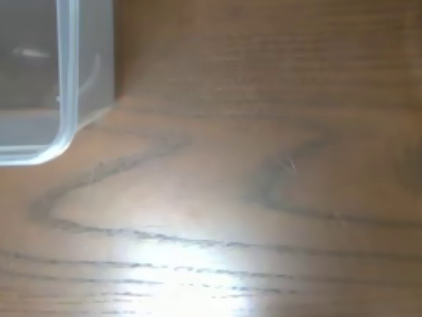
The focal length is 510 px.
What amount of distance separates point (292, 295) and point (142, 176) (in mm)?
118

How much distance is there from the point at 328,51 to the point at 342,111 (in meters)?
0.036

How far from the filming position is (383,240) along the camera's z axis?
1.015 ft

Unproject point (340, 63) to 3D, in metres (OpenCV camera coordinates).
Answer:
(0.075, -0.055, 0.291)

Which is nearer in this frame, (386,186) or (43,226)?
(386,186)

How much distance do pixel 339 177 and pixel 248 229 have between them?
64mm

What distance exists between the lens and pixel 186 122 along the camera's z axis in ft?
1.014

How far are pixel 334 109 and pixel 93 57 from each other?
140 millimetres

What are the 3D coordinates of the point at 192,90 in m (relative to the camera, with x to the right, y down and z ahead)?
(-0.011, -0.041, 0.305)

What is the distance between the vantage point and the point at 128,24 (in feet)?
0.989

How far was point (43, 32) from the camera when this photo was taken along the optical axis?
0.305 m

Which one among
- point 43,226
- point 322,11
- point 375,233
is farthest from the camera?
point 43,226

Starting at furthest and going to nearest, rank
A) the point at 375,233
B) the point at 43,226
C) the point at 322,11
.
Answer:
1. the point at 43,226
2. the point at 375,233
3. the point at 322,11

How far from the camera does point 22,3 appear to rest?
0.996ft

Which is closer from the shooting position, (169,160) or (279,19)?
(279,19)

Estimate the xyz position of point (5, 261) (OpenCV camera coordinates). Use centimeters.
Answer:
(-13.4, 6.6, 34.3)

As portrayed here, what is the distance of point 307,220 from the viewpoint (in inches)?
12.31

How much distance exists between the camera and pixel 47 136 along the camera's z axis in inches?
12.45

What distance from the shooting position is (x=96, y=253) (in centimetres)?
33.4

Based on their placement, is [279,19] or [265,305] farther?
[265,305]

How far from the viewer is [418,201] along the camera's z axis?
11.89 inches

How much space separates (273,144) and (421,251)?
0.109 metres

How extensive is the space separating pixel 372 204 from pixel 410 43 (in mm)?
96
